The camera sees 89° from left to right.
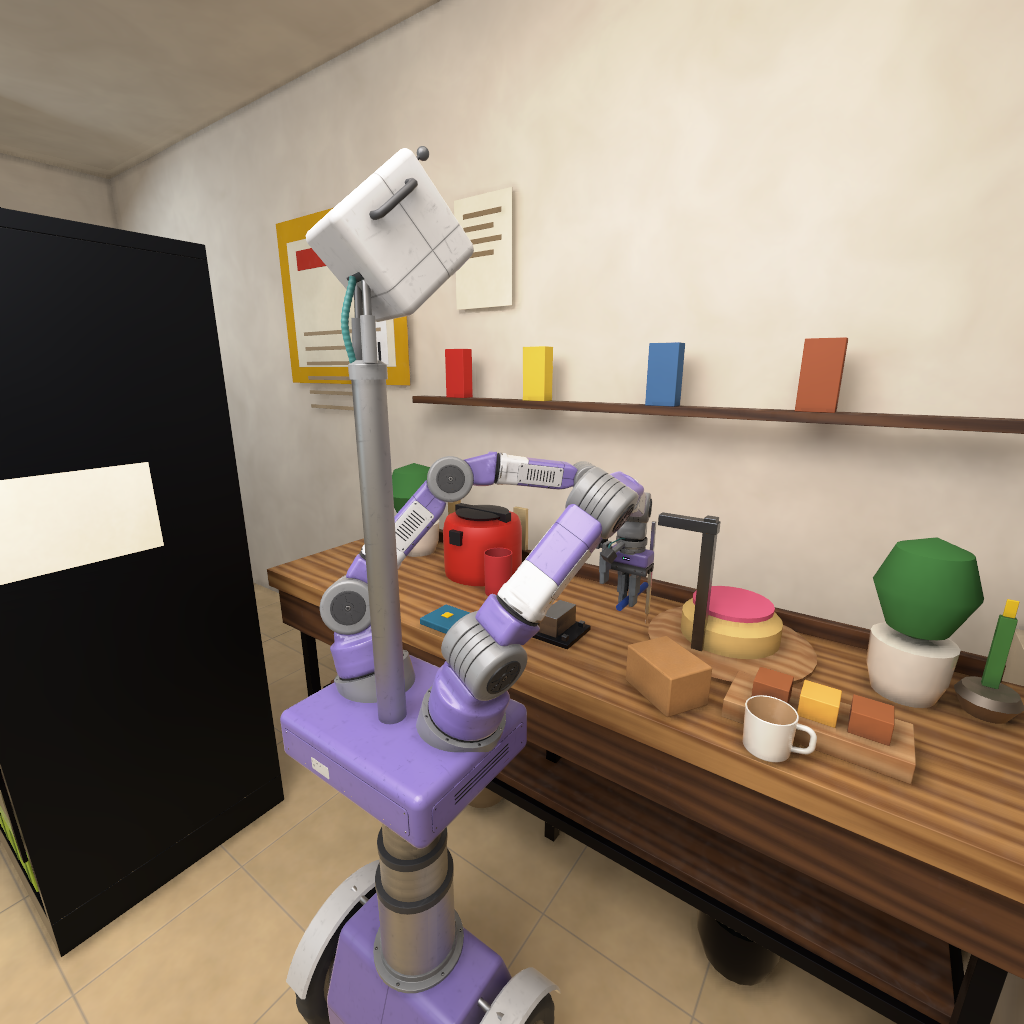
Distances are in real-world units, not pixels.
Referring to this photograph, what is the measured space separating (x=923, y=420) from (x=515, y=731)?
127.8 cm

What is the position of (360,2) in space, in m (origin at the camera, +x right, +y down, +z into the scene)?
(-0.601, -2.021, 2.050)

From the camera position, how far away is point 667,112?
1.665m

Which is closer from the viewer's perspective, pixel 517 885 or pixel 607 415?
pixel 517 885

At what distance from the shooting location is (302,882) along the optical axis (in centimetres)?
166.9

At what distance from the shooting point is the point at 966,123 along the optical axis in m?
1.288

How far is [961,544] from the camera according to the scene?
147.2 cm

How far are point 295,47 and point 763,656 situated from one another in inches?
123.10

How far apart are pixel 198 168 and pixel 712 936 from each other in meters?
4.541

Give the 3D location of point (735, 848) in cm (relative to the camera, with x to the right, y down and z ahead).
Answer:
(61.3, 92.3, 141.8)

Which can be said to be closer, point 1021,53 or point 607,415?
point 1021,53

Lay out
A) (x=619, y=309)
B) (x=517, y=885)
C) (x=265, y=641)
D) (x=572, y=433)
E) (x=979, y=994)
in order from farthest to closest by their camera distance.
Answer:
(x=265, y=641) > (x=572, y=433) > (x=619, y=309) > (x=517, y=885) > (x=979, y=994)

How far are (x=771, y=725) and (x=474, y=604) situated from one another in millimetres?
950

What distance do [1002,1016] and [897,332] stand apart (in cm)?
158.9

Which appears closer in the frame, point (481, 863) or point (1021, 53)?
point (1021, 53)

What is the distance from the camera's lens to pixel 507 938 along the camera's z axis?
4.936 feet

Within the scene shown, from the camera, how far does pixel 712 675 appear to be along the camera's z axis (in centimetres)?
128.8

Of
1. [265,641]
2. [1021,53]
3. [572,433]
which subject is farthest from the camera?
[265,641]

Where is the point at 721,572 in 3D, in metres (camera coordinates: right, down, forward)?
(0.765, 0.221, 1.886)

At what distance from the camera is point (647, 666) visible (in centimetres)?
119.4

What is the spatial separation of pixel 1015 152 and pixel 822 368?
621mm

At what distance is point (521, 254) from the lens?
2.076 m

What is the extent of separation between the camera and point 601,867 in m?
1.719
